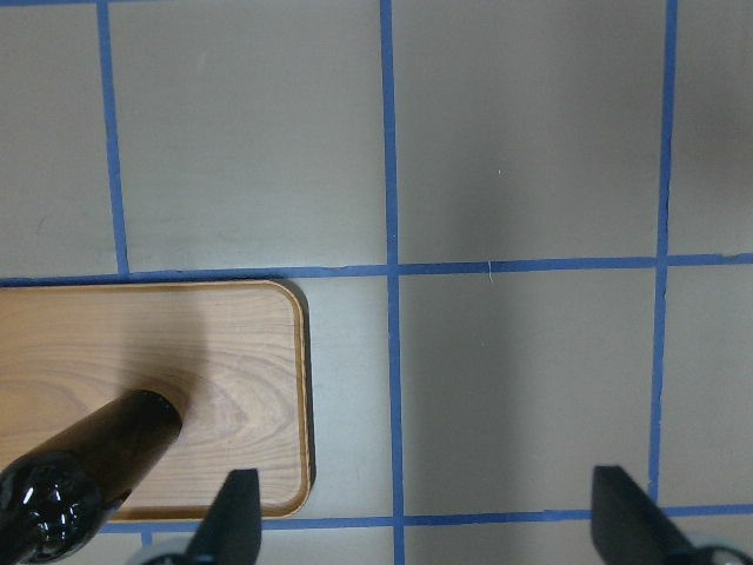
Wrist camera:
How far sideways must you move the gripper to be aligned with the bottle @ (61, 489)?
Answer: left: 8.4 in
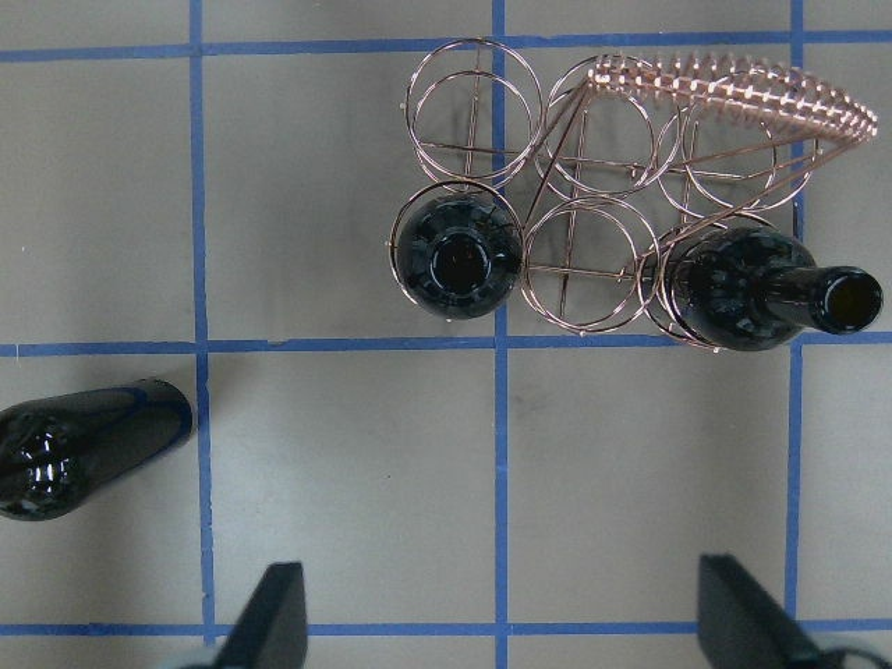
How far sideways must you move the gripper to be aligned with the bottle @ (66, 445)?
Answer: left: 9.2 in
